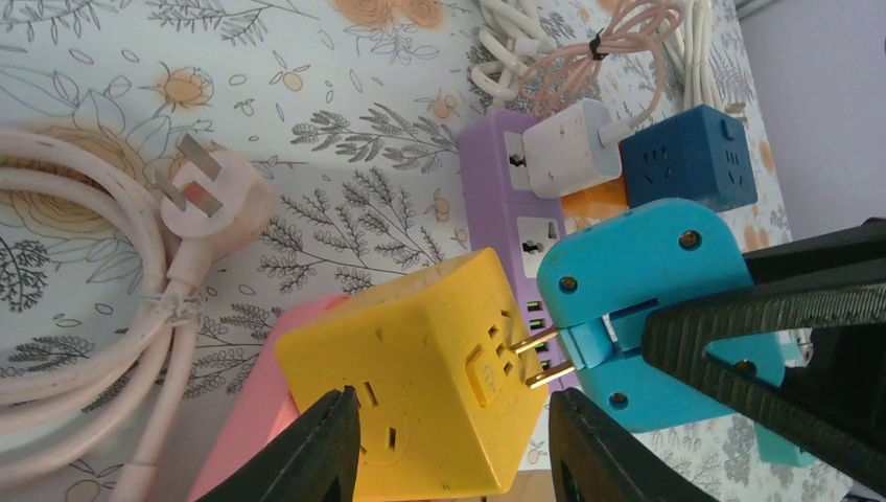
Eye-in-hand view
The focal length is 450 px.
### What's the straight-line gap from fingertip to the dark blue cube socket in cm? Format: JSON
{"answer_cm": 25.6}

### What is the fingertip distance to the plug at pixel (574, 162) in cm? Format: JSON
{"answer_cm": 17.2}

